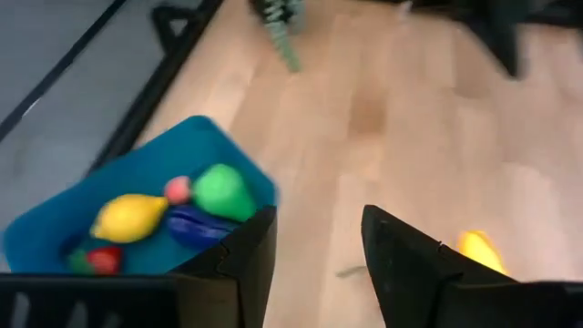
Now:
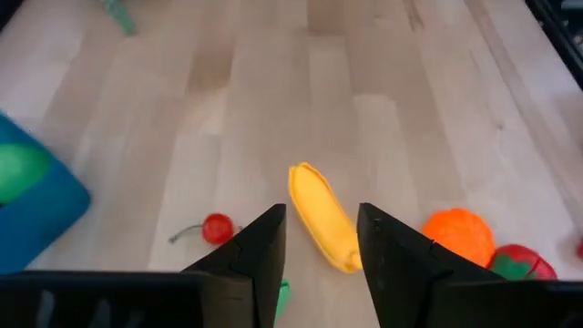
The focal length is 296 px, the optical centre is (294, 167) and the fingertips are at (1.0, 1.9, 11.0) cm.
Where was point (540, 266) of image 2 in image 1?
out of view
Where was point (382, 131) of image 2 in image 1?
[534, 204]
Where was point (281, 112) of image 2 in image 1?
[434, 169]
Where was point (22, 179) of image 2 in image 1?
[233, 200]
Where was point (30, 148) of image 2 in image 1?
[233, 170]
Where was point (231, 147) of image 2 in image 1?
[389, 195]
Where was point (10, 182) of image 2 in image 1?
[224, 200]
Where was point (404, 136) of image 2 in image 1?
[559, 213]
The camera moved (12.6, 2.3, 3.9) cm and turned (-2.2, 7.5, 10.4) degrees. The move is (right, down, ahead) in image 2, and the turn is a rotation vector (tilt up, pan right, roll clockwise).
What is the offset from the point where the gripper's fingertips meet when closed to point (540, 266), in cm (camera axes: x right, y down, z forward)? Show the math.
Same point in image 1: out of view, so can't triangulate
Depth by eye: about 20.4 cm
Right of the camera: about 17.2 cm
Down from the camera: about 6.9 cm
From the fingertips = (right, down, depth) - fingertips = (17.2, 6.9, 20.4) - (1.0, 1.9, 11.0) = (16.2, 5.0, 9.4) cm
Between the fingers? no
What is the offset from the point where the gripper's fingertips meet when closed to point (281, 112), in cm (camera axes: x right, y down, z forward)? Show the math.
Same point in image 1: (434, 169)
Lens distortion: small
With the camera's turn undone = (434, 169) rotated by (2.2, -7.5, -10.4) degrees = (387, 137)
Disparity in x = 387 - 281 = 106 px
Pixels from centre = 387 - 294 = 93 px
Depth = (focal length * move right - pixels from centre * move ahead) / disparity = (296 * 12.6 - 93 * 3.9) / 106 = (3729.6 - 362.7) / 106 = 3366.9 / 106 = 31.8 cm
Right of the camera = (x - centre x) * depth / focal length = (281 - 294) * 31.8 / 296 = -1.4 cm
Down from the camera = (y - centre y) * depth / focal length = (112 - 167) * 31.8 / 296 = -5.9 cm
From the fingertips = (right, down, depth) - fingertips = (-1.4, -5.9, 31.8) - (1.0, 1.9, 11.0) = (-2.4, -7.8, 20.8) cm
Between the fingers? no
